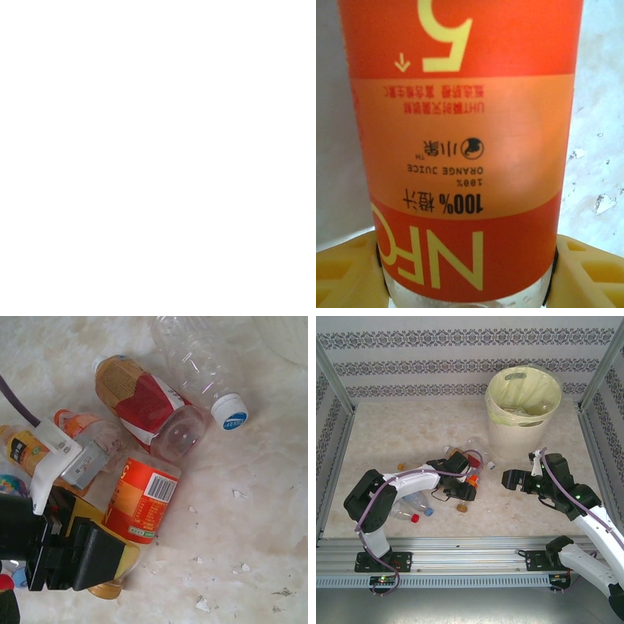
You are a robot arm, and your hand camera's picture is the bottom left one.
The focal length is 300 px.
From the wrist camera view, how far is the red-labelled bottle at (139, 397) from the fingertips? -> roughly 25.6 centimeters
